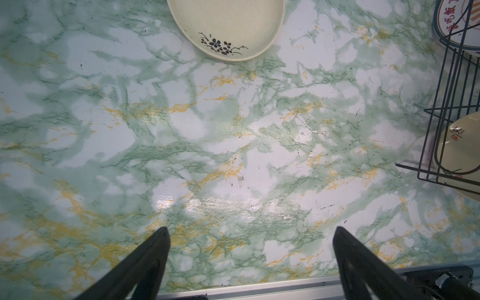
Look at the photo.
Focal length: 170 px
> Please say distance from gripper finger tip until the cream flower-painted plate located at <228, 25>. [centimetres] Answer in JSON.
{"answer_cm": 24.2}
